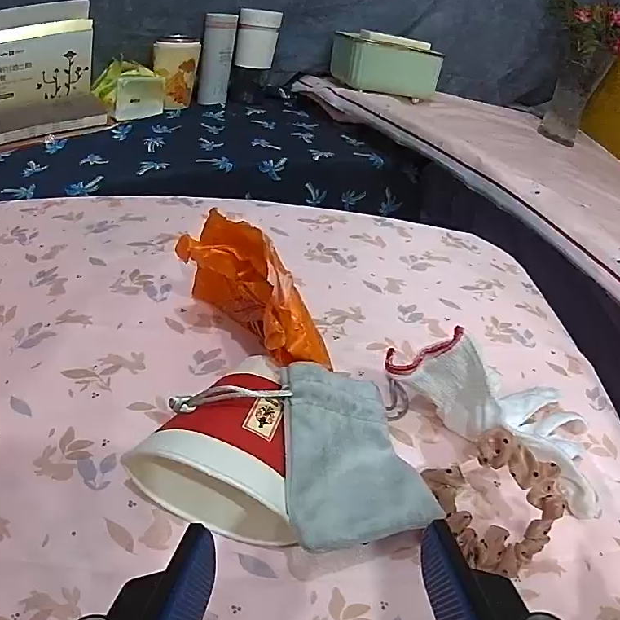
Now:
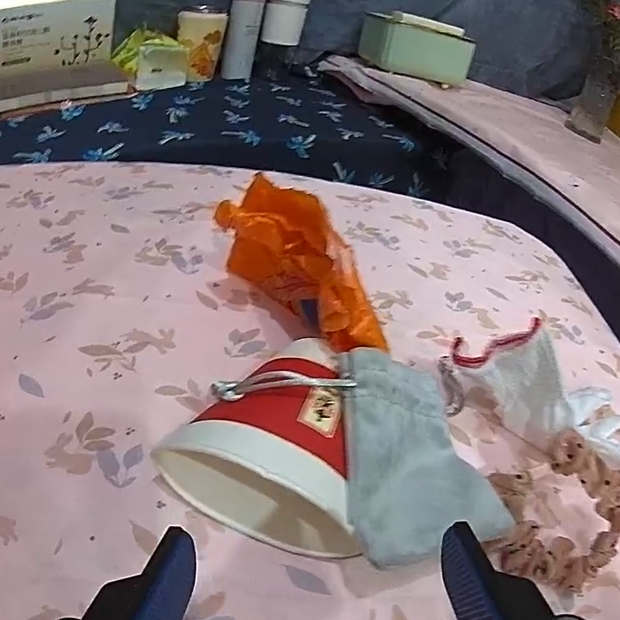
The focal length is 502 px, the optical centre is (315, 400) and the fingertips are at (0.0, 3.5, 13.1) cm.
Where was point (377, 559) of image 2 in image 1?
[308, 544]
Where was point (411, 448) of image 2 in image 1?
[349, 449]
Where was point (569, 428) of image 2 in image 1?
[498, 426]
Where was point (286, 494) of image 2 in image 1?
[234, 492]
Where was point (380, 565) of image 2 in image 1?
[311, 549]
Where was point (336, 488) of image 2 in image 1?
[276, 485]
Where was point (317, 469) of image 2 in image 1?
[259, 469]
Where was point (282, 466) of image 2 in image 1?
[230, 468]
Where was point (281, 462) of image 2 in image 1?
[229, 464]
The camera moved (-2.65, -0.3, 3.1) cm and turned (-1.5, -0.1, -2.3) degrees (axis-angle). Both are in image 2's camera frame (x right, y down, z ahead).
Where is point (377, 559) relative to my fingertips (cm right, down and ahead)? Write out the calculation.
Match in image 1: (308, 544)
Lens distortion: small
Corrected for the turn = (308, 544) rotated by (1.5, 0.1, 2.3) degrees = (303, 530)
Shift in x = 303 - 377 = -74 px
Pixels from centre = 303 - 315 = -12 px
Depth = (focal length * move right - pixels from centre * move ahead) / shift = (502 * (-2.65) - (-12) * 3.1) / (-74) = (-1330.3 - (-37.2)) / (-74) = -1293.1 / (-74) = 17.5 cm
Right of the camera ≈ 2.2 cm
Down from the camera ≈ 5.7 cm
From the fingertips = (right, down, depth) - fingertips = (2.2, 5.7, 17.5) - (0.0, 3.5, 13.1) = (2.2, 2.2, 4.4) cm
If I closed now, would that point be between the fingertips? no
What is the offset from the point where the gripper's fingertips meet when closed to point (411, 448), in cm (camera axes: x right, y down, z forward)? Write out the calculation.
Match in image 1: (349, 449)
Lens distortion: small
Corrected for the turn = (349, 449) rotated by (1.5, 0.1, 2.3) degrees = (348, 437)
Shift in x = 348 - 411 = -63 px
Pixels from centre = 348 - 315 = 33 px
Depth = (focal length * move right - pixels from centre * move ahead) / shift = (502 * (-2.65) - 33 * 3.1) / (-63) = (-1330.3 - 102.3) / (-63) = -1432.6 / (-63) = 22.7 cm
Right of the camera = (x - centre x) * depth / focal length = (411 - 315) * 22.7 / 502 = 4.3 cm
Down from the camera = (y - centre y) * depth / focal length = (448 - 400) * 22.7 / 502 = 2.2 cm
From the fingertips = (right, down, depth) - fingertips = (4.3, 2.2, 22.7) - (0.0, 3.5, 13.1) = (4.3, -1.3, 9.6) cm
If I closed now, would that point be between the fingertips? no
